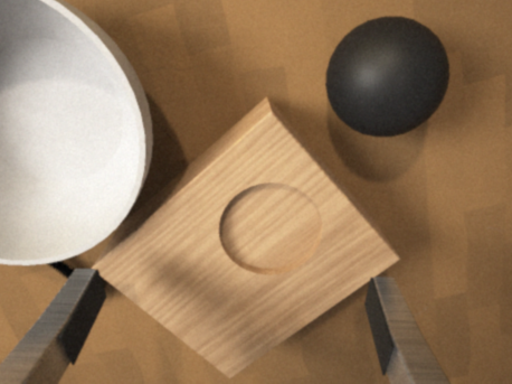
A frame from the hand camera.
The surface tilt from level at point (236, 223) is 0°.
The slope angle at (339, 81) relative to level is 65°.
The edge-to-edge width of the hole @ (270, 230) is 3.7 cm.
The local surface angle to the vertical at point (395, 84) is 80°.
